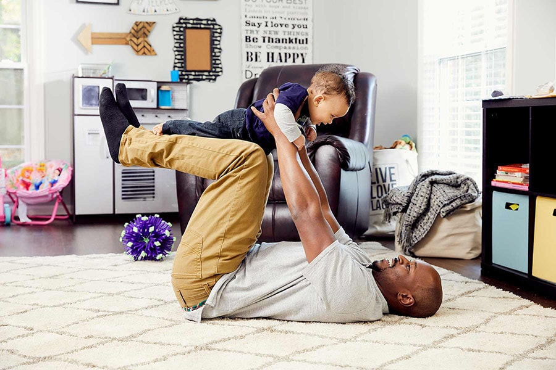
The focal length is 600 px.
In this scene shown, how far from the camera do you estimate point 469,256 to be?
3.34 m

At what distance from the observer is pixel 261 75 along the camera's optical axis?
13.9ft

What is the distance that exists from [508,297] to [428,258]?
914 mm

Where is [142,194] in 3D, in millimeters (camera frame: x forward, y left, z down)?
(5086, 1144, 81)

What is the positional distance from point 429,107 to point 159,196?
2341 millimetres

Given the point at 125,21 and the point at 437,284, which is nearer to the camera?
the point at 437,284

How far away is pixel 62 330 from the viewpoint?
2.01 m

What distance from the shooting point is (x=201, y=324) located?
6.86 feet

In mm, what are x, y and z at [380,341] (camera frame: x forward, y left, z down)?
(1894, -321, 492)

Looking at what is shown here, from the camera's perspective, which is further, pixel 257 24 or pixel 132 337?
pixel 257 24

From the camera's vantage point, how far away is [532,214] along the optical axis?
2.65 meters

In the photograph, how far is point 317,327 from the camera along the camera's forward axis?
204 centimetres

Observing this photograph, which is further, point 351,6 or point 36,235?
point 351,6

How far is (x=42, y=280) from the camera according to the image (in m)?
2.76

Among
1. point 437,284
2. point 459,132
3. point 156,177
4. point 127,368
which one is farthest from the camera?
point 156,177

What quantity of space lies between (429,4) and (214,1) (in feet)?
6.75

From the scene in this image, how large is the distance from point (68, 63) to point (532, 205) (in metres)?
4.04

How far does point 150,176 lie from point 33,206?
3.45 ft

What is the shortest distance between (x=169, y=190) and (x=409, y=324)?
3422 mm

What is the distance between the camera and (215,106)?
554 cm

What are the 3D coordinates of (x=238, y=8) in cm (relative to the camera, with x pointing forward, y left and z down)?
(554, 36, -162)

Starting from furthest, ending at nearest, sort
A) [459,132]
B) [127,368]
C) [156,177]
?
[156,177]
[459,132]
[127,368]

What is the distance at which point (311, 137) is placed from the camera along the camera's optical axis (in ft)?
7.88
